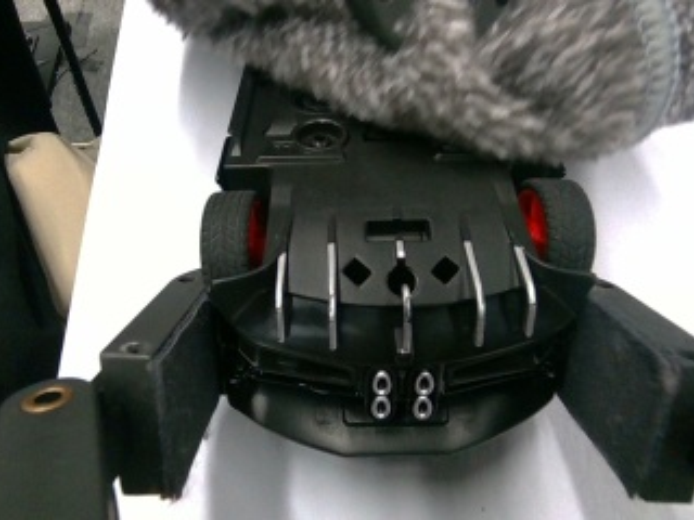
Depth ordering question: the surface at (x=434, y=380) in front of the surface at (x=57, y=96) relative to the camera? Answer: Yes.
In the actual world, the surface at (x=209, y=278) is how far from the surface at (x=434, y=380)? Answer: Approx. 38 mm.
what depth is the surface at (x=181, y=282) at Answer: Approx. 78 mm.
